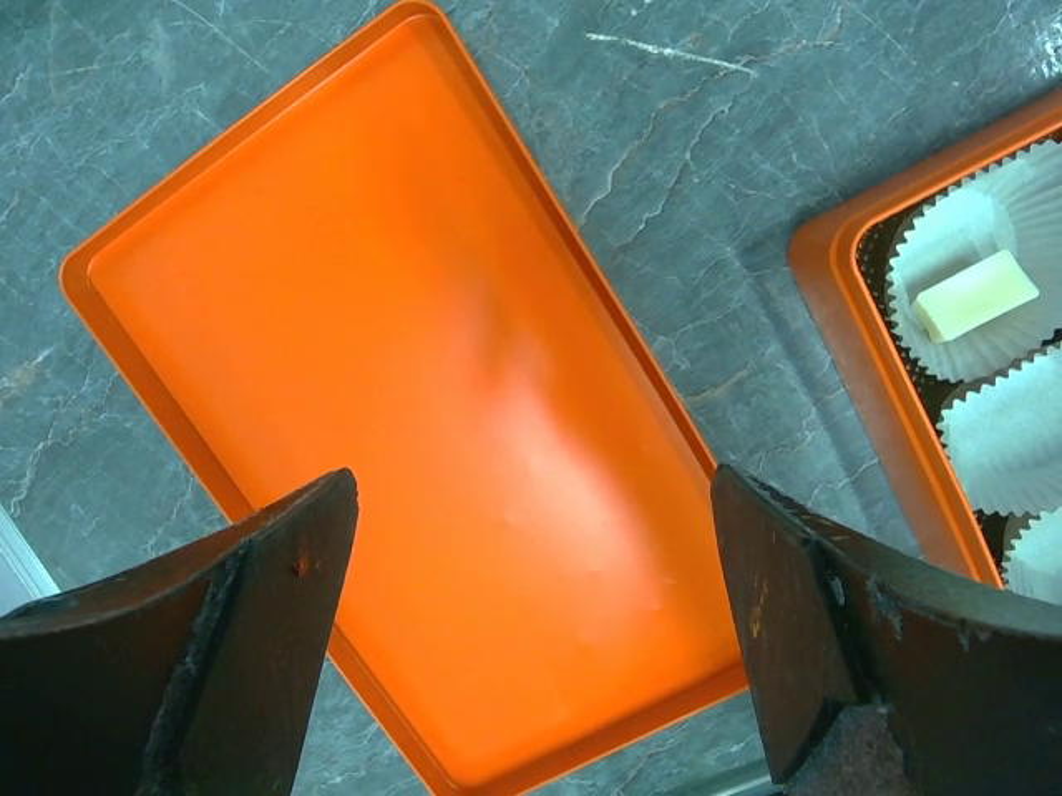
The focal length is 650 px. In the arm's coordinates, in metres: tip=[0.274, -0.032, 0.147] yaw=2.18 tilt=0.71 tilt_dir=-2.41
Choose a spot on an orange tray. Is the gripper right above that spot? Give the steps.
Orange tray: at (359, 286)
Spot straight below the gripper: (570, 387)
Gap right in the picture ≈ -0.092 m
Gap up in the picture ≈ 0.045 m
Picture right, in the arm's axes = (cos(yaw), sin(yaw)) = (cos(2.18), sin(2.18)) = (-0.572, 0.820)
Picture up, in the arm's axes = (-sin(yaw), cos(yaw)) = (-0.820, -0.572)
Move = gap right × picture right + gap up × picture up = -0.092 × (-0.572, 0.820) + 0.045 × (-0.820, -0.572) = (0.016, -0.101) m
New position = tip + move = (0.274, -0.032) + (0.016, -0.101) = (0.290, -0.133) m
Distance to move = √(0.016² + (-0.101)²) = 0.102 m
Lined up (within 0.02 m)? 0.102 ≥ 0.02, so no
